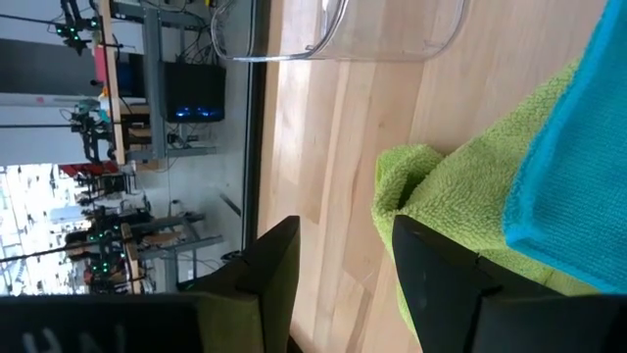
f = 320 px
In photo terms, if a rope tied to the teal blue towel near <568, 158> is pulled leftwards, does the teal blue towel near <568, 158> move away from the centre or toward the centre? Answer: toward the centre
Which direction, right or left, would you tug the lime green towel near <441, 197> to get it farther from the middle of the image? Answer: right
